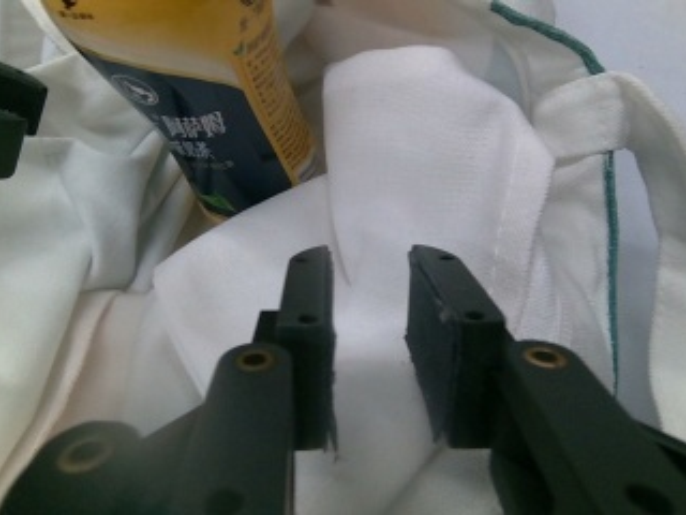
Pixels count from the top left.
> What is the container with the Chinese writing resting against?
It is resting against white fabric.
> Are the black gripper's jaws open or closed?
Open, with a gap between them.
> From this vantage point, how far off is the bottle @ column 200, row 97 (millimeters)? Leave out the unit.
133
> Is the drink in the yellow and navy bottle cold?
I can't tell its temperature from a photo.
